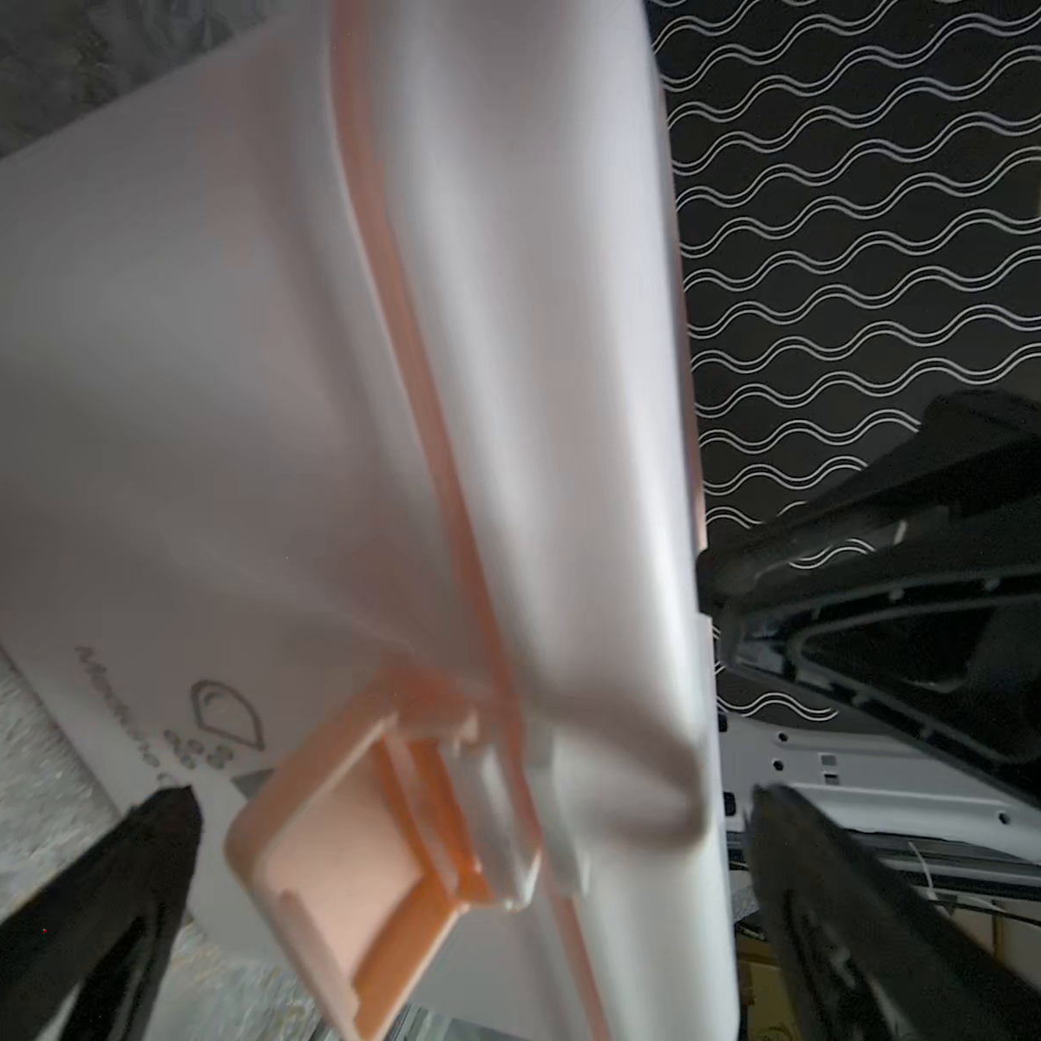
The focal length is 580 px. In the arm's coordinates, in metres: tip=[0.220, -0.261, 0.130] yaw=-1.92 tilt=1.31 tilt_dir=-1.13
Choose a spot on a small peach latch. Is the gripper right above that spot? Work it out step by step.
Small peach latch: pixel (354, 866)
Going straight down, the gripper lands at: (423, 817)
Error right in the picture ≈ -0.010 m
Error up in the picture ≈ -0.005 m
Picture right, in the arm's axes = (cos(yaw), sin(yaw)) = (cos(-1.92), sin(-1.92)) = (-0.342, -0.940)
Picture up, in the arm's axes = (-sin(yaw), cos(yaw)) = (0.940, -0.342)
Move = error right · picture right + error up · picture up = -0.010 · (-0.342, -0.940) + (-0.005) · (0.940, -0.342) = (-0.001, 0.011) m
Goal = tip + move = (0.220, -0.261) + (-0.001, 0.011) = (0.219, -0.250) m
Length of the move = √((-0.001)² + 0.011²) = 0.011 m
Lined up (within 0.02 m)? 0.011 < 0.02, so yes
